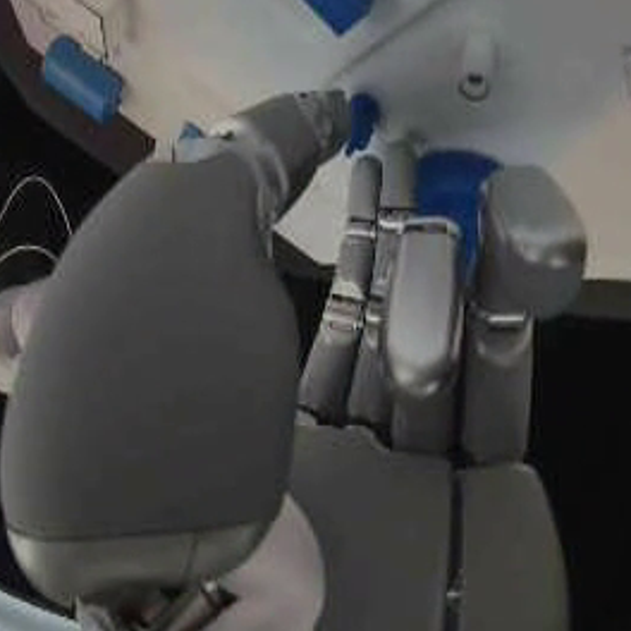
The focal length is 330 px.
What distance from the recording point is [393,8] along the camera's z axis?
72mm

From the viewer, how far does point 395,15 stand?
7.4cm

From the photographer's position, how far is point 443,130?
0.383 feet

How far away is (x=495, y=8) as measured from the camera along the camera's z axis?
6.4cm

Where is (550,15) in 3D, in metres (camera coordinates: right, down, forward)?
(0.065, -0.058, 0.058)

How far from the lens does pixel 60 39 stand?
15.1 cm

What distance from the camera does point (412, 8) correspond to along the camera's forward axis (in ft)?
0.229

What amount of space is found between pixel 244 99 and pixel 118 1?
7.9 cm

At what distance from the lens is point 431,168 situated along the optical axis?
12.9 centimetres

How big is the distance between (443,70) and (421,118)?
0.083ft

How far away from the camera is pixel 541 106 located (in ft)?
0.276

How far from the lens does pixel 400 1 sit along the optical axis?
0.227 feet

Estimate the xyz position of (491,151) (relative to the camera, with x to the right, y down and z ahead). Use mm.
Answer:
(72, -49, 114)

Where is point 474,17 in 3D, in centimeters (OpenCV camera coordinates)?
(4.7, -6.3, 6.9)
